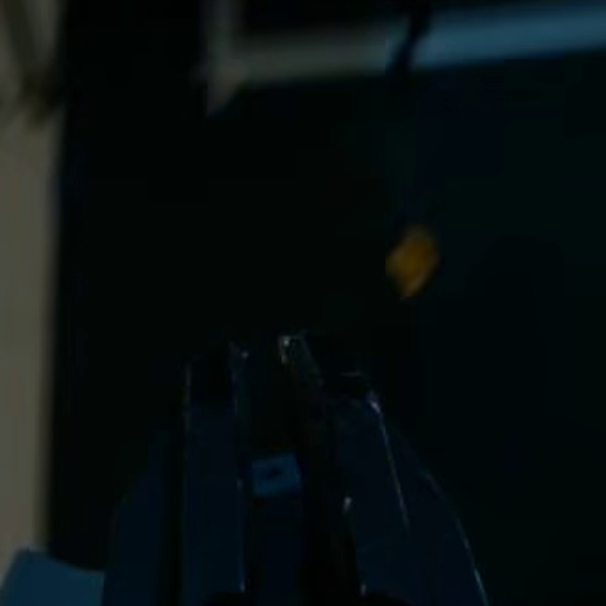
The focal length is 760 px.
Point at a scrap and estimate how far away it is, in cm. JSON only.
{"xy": [410, 258], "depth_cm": 75.1}
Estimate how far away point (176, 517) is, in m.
0.071
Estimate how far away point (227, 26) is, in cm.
87.5
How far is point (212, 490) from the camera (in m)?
0.071
